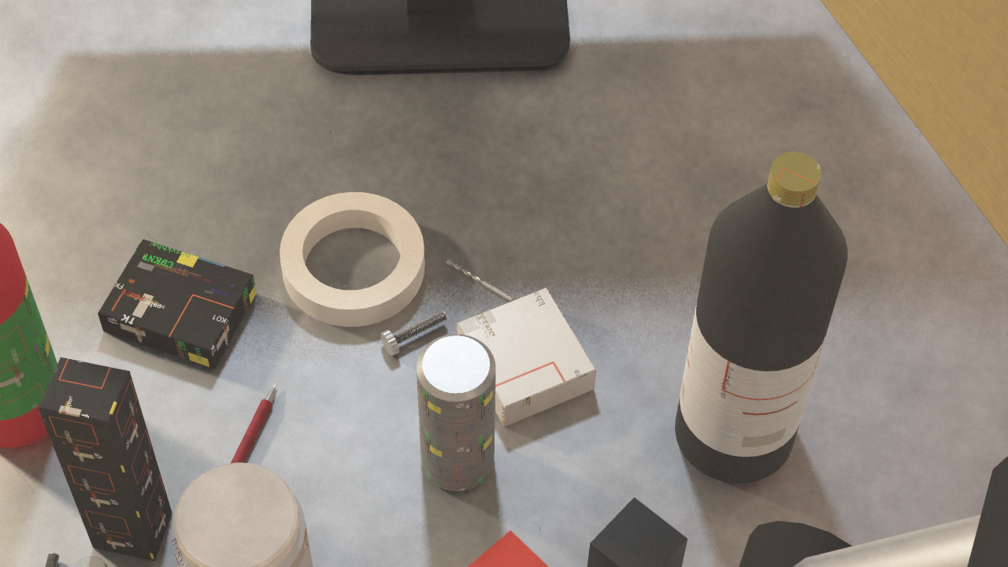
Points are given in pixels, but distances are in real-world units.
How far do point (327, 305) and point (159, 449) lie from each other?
0.163m

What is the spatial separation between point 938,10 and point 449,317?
166.7 centimetres

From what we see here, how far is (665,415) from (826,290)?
0.251m

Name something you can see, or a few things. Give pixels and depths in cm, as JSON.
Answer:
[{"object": "bottle", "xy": [760, 324], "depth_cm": 114.4}]

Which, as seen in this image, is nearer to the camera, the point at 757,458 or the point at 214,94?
the point at 757,458

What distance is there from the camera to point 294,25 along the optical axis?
1.559m

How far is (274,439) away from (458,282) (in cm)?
19.3

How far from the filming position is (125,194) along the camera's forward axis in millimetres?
1455

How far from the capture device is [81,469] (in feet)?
3.862

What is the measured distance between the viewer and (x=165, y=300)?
136.7 centimetres

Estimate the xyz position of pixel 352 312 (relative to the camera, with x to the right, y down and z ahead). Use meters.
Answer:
(-0.114, 0.022, 1.370)

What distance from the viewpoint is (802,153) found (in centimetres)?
109.1

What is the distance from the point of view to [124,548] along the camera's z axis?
126.7 centimetres

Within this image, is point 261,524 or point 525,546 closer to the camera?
point 261,524

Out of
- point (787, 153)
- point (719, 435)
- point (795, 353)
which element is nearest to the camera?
point (787, 153)

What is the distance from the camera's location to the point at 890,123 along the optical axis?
1.507 meters

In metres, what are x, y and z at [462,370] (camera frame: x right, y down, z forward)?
(-0.027, 0.058, 1.209)

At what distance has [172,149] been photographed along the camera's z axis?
1481mm
